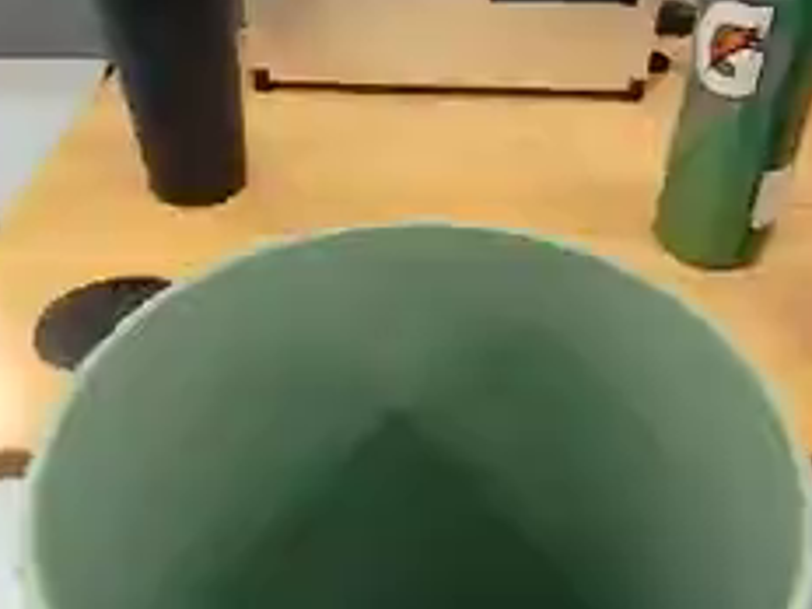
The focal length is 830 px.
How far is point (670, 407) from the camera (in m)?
0.109
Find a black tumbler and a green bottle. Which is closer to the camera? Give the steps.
Black tumbler: pixel (180, 71), depth ~ 52.3 cm
Green bottle: pixel (747, 96), depth ~ 46.1 cm
Compare the depths: 46.1 < 52.3
Closer: green bottle
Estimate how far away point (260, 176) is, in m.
0.626
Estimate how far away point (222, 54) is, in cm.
53.7
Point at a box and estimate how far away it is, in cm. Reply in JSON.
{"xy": [449, 26], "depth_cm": 70.3}
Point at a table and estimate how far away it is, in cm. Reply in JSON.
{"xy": [467, 169], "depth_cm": 63.6}
